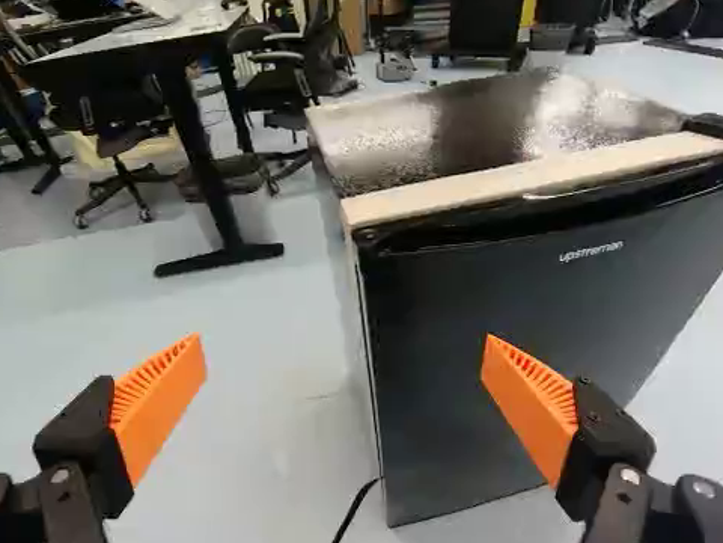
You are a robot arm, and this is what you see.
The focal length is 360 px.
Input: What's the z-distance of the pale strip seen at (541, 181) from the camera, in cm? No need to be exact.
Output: 36
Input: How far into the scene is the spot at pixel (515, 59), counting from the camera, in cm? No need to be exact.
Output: 365
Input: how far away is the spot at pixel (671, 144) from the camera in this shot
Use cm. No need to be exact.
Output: 40
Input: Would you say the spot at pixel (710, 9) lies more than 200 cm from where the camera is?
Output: yes
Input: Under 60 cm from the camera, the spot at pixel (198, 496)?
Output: no
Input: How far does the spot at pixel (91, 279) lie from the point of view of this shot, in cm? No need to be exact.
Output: 147
